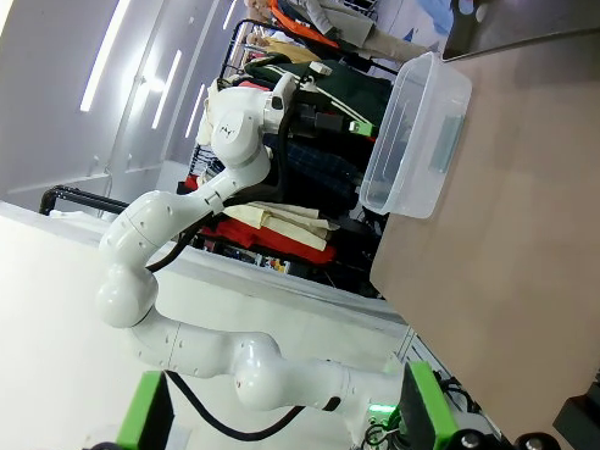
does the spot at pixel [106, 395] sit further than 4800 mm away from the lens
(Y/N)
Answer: N
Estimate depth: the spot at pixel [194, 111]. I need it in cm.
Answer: 678.5 cm
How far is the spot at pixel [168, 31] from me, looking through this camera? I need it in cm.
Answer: 463.5 cm
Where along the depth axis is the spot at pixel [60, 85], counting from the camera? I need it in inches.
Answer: 100.8 in
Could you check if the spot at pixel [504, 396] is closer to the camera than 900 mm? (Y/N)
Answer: Y
